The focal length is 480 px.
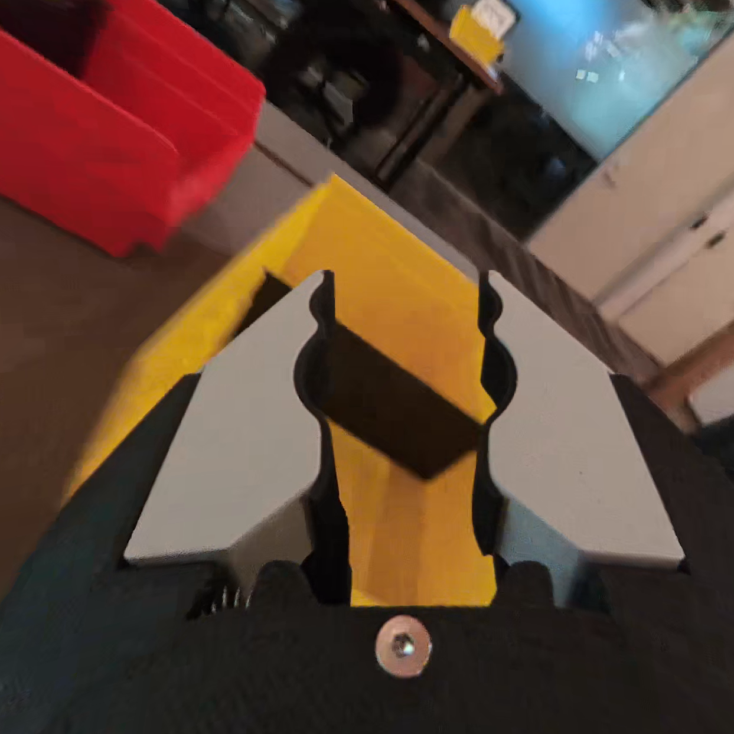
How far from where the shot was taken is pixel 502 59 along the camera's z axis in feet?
10.624

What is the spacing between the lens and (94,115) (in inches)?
10.41

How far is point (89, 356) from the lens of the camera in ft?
0.940

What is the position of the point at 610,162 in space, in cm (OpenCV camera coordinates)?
(202.6, -169.5, 357.3)

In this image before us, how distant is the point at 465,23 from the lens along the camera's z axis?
1.658 metres

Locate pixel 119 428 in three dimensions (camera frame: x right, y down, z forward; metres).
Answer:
(-0.088, 0.020, 0.186)

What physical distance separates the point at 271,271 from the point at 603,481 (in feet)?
0.914

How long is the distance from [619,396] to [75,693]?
0.087 m

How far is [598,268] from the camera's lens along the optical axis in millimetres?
4157

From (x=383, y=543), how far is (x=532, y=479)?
10.55 inches

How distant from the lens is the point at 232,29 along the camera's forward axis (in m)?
3.028

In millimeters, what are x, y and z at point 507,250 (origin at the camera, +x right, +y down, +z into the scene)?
(1190, -987, 3744)

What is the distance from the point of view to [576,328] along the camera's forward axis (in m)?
3.529

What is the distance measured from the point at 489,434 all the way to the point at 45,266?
1.050ft

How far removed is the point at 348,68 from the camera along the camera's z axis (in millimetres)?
2169

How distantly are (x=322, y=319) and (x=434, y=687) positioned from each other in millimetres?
81

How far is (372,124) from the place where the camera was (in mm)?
2514
